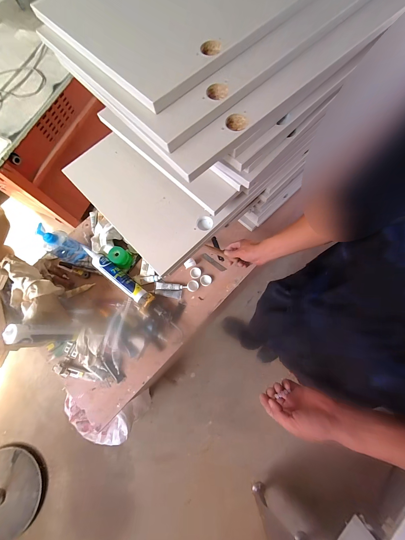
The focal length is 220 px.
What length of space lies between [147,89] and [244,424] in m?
1.807

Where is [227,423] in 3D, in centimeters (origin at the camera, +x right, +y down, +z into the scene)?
(15.4, 93.3, 136.3)

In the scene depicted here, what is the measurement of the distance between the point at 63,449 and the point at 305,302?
179.6 cm

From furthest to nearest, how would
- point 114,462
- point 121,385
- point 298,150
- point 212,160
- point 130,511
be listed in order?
point 114,462 > point 130,511 > point 121,385 > point 298,150 > point 212,160

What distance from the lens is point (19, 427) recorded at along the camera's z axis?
4.640 feet

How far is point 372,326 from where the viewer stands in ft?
0.935

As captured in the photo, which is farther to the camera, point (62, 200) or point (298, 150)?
point (62, 200)

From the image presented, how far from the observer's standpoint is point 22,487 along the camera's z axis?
1285mm

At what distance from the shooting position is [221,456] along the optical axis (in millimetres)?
1305

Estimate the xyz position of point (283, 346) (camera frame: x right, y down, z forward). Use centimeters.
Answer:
(19.8, 18.5, 54.4)

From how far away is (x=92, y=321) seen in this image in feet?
2.399

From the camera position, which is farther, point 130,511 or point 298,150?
point 130,511

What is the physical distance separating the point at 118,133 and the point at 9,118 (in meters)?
1.184

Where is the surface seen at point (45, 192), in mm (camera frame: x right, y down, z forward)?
(-980, -479, 1391)

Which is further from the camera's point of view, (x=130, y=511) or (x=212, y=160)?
(x=130, y=511)

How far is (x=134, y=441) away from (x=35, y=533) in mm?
660

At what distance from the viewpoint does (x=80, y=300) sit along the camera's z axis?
0.766m

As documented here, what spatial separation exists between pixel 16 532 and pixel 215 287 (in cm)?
177.4

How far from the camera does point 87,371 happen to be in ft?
2.321

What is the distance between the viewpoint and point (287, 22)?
0.374 metres

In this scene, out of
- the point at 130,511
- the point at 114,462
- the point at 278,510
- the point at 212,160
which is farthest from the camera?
the point at 114,462

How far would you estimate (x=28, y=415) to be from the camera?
4.738 feet

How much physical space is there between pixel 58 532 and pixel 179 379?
0.994 meters
